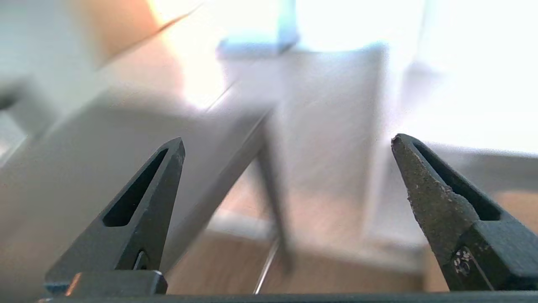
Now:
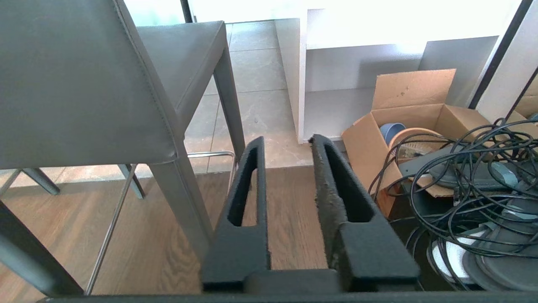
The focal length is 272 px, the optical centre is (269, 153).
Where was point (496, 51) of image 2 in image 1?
out of view
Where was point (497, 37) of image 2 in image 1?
out of view
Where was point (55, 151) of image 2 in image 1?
out of view
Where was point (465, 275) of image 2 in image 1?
out of view
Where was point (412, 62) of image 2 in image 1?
out of view
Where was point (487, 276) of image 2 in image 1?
out of view
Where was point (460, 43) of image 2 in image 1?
out of view
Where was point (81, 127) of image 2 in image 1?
out of view
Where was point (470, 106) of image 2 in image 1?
out of view
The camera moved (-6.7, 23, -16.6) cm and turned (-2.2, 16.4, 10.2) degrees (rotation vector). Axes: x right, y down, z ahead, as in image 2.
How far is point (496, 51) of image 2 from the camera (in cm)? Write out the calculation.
In image 1: out of view, so can't triangulate
Estimated depth ≈ 76.6 cm
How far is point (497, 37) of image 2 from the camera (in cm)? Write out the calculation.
In image 1: out of view, so can't triangulate
Estimated depth ≈ 74.6 cm
